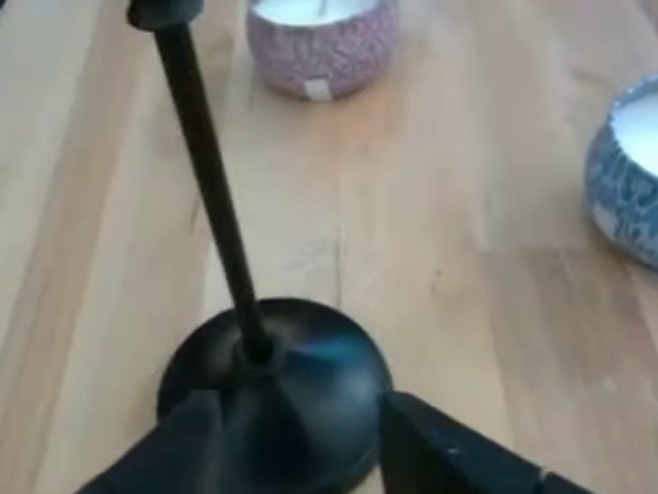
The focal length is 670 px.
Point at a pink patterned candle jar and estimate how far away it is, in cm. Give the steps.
Pixel: (323, 1)
Edge pixels: (246, 27), (397, 27)
Span in pixels = 397 - 246 = 151 px
Actual span ~ 5.9 cm
Depth = focal length * actual span / span in pixels = 670 * 5.9 / 151 = 26.2 cm
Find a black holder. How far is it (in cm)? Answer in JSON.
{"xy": [287, 358], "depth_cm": 17.9}
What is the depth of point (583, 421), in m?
0.180
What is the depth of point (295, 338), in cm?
18.5
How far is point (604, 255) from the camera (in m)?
0.210
